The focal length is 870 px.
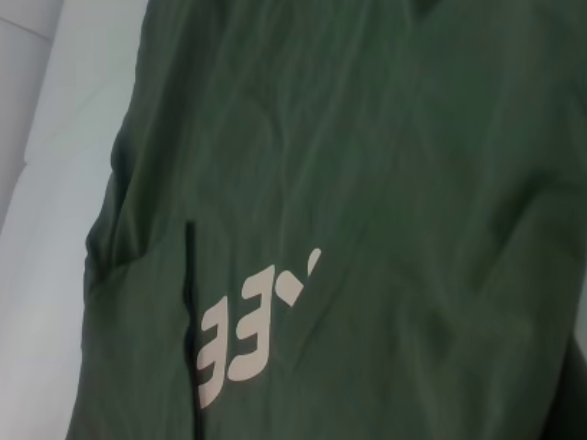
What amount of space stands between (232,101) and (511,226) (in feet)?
0.929

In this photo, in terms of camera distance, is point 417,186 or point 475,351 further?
point 417,186

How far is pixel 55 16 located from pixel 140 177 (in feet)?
2.023

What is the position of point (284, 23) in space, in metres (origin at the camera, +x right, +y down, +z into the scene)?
(-0.005, -0.114, 0.502)

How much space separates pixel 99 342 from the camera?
571 millimetres

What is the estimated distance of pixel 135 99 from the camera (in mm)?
703

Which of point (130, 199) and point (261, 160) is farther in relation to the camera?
point (130, 199)

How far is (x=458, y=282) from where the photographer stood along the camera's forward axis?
28.8 centimetres

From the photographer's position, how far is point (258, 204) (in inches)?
17.89

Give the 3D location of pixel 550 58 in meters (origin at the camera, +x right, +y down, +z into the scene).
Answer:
(0.086, -0.054, 0.286)

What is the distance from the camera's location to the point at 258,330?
1.346ft

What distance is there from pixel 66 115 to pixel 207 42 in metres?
0.373

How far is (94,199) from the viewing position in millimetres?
736

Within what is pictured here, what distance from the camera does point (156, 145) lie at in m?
0.595

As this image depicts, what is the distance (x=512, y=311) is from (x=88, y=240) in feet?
1.389

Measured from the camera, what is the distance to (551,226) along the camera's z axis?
10.44 inches

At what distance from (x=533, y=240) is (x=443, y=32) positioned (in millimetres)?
116

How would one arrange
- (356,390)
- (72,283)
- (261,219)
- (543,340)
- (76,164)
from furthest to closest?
(76,164) → (72,283) → (261,219) → (356,390) → (543,340)

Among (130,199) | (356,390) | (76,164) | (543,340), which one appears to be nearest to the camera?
(543,340)

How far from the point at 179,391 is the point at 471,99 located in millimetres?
231

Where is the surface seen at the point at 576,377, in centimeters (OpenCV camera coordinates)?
(8.1, 4.5, 24.8)

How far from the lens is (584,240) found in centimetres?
25.9

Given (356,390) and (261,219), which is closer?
(356,390)
